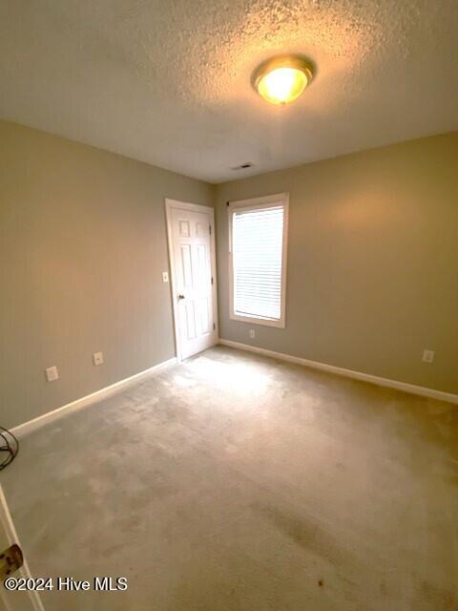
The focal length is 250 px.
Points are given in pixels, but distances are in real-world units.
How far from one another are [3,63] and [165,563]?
2657mm

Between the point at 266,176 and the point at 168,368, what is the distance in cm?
273

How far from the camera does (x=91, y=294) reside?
2.44 meters

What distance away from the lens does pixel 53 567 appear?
123 centimetres

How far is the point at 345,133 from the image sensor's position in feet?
7.00

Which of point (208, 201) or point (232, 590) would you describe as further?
point (208, 201)

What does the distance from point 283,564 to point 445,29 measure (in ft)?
8.65

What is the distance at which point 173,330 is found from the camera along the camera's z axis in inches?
131

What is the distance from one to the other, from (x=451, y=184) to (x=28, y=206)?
3.53 m

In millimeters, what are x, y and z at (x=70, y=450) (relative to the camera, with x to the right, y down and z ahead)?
(-1226, 1115, 1944)

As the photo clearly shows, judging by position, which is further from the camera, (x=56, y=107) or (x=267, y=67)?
(x=56, y=107)

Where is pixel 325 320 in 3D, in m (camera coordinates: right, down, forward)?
(1.16, 0.18, 3.02)

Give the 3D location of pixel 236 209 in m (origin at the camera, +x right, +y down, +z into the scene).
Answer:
(0.10, -1.32, 3.46)

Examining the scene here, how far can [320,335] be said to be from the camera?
3.09m

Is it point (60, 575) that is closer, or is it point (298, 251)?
point (60, 575)

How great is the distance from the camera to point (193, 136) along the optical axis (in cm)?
215

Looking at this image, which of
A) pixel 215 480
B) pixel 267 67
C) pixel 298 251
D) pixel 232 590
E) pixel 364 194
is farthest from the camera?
pixel 298 251

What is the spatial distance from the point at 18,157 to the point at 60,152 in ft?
1.06

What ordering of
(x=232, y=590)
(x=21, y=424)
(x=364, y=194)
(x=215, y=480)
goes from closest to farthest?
(x=232, y=590), (x=215, y=480), (x=21, y=424), (x=364, y=194)

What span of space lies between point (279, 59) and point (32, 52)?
1.24m

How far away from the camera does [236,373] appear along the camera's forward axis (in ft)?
10.1

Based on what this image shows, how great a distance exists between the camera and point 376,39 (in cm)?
122

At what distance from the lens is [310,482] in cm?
164
